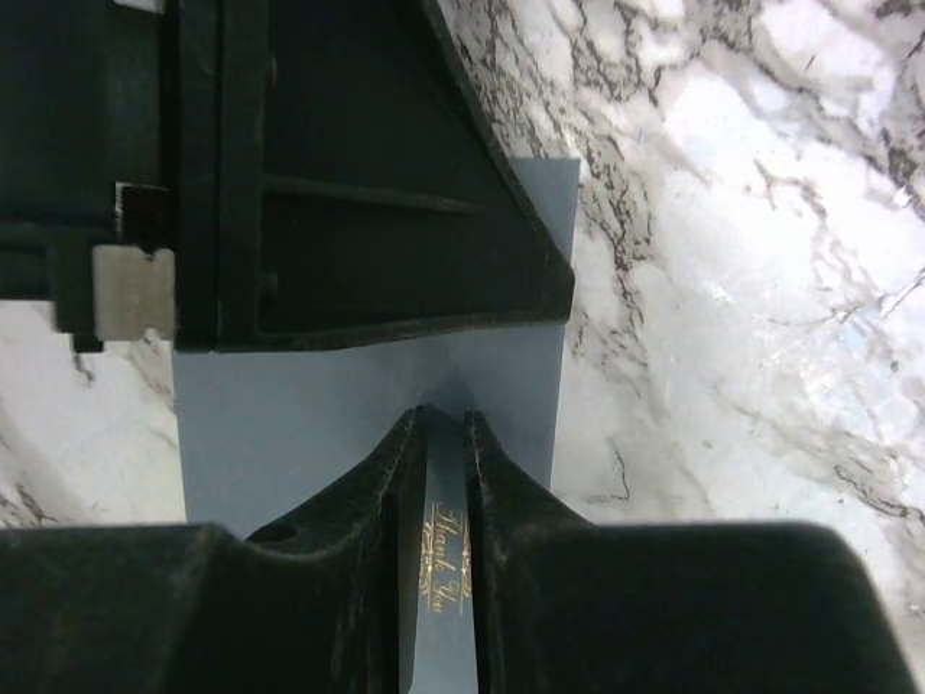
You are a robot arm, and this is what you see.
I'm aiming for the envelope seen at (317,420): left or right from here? left
